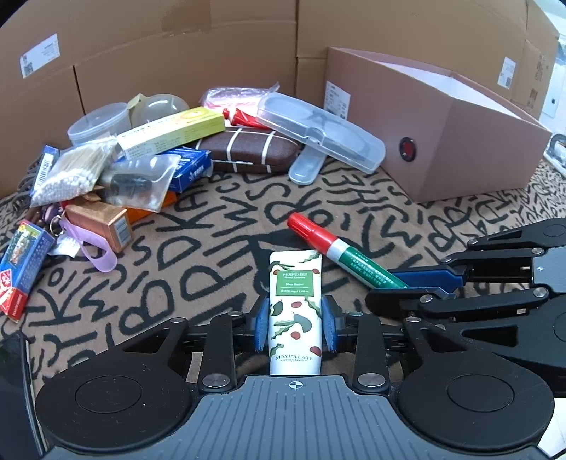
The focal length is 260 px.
* **the round tub @ (97, 124) observed depth (cm):** 24.5
* **range to the yellow-green box @ (170, 133) (cm):** 24.3
* **distance between the marker @ (340, 251) and the white hand cream tube @ (295, 301) (cm):** 5.1
* **distance to point (283, 52) minus distance to the marker @ (340, 251) (cm):** 14.8
* **the open brown box @ (439, 131) range from camera (cm):** 19.8
* **nearest pick (the brown case @ (248, 150), the white hand cream tube @ (295, 301)):** white hand cream tube
